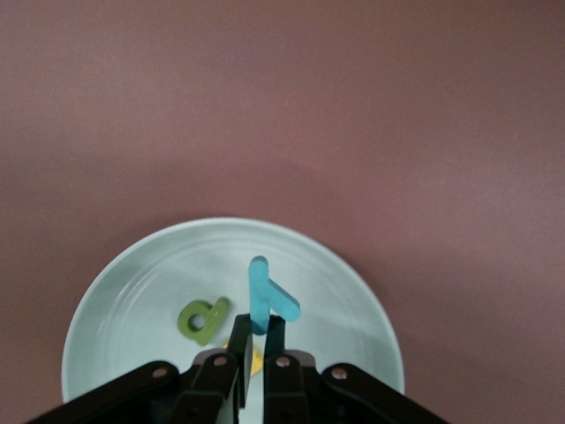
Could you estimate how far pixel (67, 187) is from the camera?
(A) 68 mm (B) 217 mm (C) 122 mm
(B)
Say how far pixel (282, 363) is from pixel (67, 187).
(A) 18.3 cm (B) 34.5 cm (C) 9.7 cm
(A)
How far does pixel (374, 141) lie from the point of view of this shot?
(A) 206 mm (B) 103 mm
(A)
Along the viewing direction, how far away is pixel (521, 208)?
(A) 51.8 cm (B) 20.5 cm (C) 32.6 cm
(B)
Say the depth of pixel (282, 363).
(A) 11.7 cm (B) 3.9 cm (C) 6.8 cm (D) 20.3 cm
(A)
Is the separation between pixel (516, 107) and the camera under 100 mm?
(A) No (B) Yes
(A)
